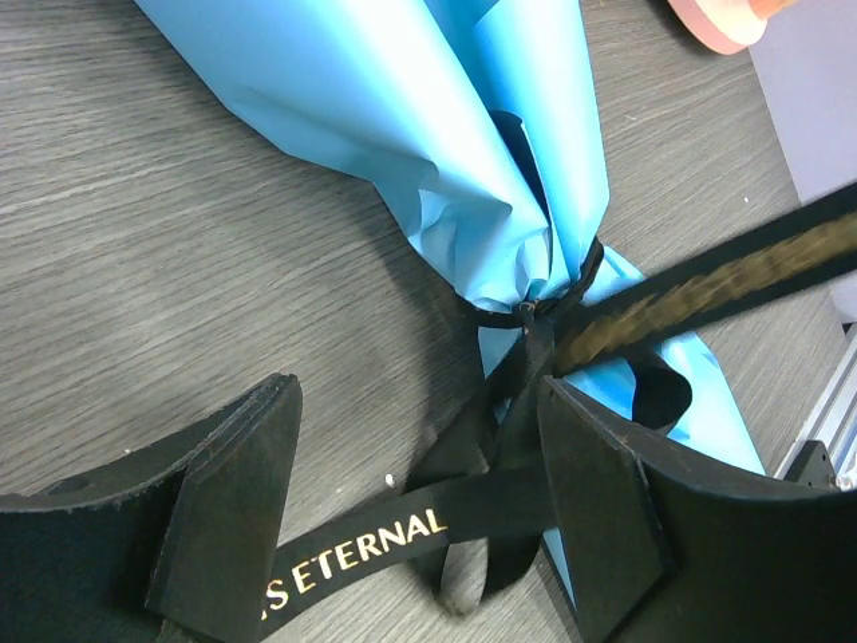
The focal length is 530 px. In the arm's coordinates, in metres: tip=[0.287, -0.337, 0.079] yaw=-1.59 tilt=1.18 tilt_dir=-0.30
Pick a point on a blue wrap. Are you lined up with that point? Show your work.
Blue wrap: pixel (379, 90)
Going straight down, the gripper lands at: (324, 402)
Offset right in the picture ≈ -0.022 m (measured parallel to the ground, though from here the point appears right of the landing spot)
Offset up in the picture ≈ 0.078 m
Picture right, in the arm's axes = (cos(yaw), sin(yaw)) = (cos(-1.59), sin(-1.59)) = (-0.019, -1.000)
Picture up, in the arm's axes = (-sin(yaw), cos(yaw)) = (1.000, -0.019)
Move = offset right · picture right + offset up · picture up = -0.022 · (-0.019, -1.000) + 0.078 · (1.000, -0.019) = (0.078, 0.021) m
Goal = tip + move = (0.287, -0.337) + (0.078, 0.021) = (0.365, -0.316) m
Distance to move = √(0.078² + 0.021²) = 0.081 m
Lined up (within 0.02 m)? 0.081 ≥ 0.02, so no
